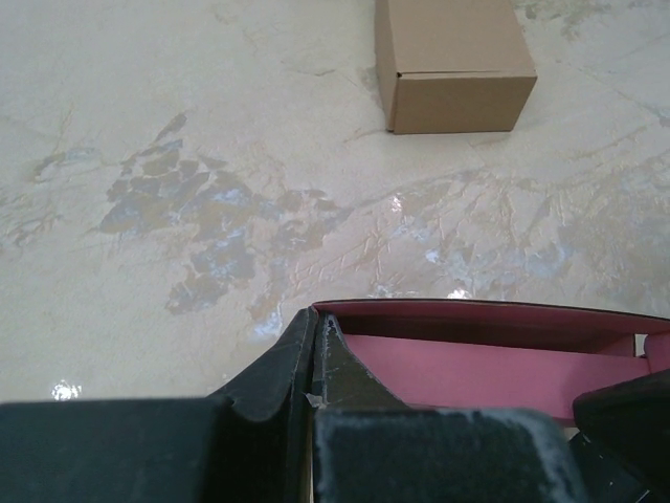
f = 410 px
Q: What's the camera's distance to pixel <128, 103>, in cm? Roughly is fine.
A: About 34 centimeters
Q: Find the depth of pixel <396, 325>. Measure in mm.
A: About 155 millimeters
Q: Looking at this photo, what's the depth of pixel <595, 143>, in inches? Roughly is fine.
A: About 12 inches
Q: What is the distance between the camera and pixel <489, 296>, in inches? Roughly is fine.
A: About 10 inches
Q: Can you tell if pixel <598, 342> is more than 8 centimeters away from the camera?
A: Yes
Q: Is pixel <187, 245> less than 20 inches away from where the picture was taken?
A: Yes
